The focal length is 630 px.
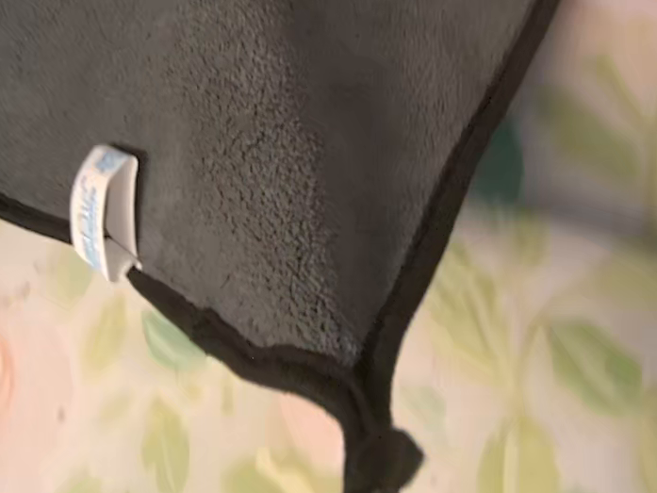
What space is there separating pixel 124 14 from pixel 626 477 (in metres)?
0.218

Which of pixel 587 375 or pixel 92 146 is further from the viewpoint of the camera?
pixel 587 375

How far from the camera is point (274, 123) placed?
6.89 inches

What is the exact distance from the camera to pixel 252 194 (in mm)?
170

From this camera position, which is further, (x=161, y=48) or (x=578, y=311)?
(x=578, y=311)

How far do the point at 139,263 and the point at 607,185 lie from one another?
164 mm

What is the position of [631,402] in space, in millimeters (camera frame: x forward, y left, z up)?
(218, -102, -47)

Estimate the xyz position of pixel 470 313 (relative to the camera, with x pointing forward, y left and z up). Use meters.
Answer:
(0.241, -0.054, -0.022)

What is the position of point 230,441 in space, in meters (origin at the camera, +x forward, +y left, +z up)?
(0.270, 0.039, -0.072)

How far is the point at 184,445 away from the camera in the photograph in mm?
277

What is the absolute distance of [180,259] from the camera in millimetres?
174

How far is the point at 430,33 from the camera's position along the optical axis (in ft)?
0.714

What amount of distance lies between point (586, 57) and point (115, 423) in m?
0.243

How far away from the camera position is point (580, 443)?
8.78 inches

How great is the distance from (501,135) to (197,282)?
0.445 ft

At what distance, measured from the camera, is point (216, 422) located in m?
0.273

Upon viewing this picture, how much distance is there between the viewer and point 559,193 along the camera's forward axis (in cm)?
23.4

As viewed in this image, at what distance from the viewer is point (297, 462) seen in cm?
25.8

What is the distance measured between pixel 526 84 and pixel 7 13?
19.2cm

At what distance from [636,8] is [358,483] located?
7.77 inches
